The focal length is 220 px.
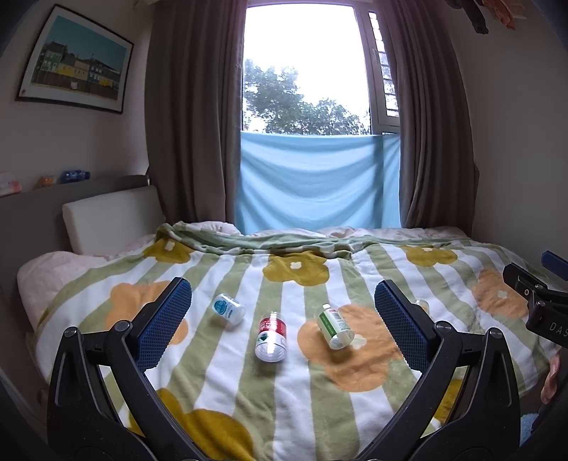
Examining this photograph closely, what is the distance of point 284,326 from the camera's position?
0.46 meters

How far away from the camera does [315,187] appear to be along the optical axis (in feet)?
4.49

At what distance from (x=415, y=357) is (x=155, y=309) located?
110 mm

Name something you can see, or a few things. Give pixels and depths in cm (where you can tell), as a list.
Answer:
- flowered blanket (249, 408)
- curtains (192, 117): 107.4 cm

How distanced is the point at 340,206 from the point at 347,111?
0.64m

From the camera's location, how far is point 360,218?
1.39 m

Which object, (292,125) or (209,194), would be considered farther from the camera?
(292,125)

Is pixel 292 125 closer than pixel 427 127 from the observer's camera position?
No

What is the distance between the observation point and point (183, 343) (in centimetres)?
41.9

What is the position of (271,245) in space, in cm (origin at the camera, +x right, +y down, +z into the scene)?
(-5.6, 12.6, 94.5)

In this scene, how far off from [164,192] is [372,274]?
1.20 meters

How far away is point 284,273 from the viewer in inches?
30.23

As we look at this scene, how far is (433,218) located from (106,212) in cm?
183.9

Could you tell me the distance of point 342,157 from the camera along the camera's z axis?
132.5 cm

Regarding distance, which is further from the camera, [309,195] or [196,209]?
[309,195]

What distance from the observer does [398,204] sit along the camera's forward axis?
1.33 m

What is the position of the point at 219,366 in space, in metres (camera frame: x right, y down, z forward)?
(-0.136, 0.316, 0.366)

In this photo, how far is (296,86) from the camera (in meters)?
1.26
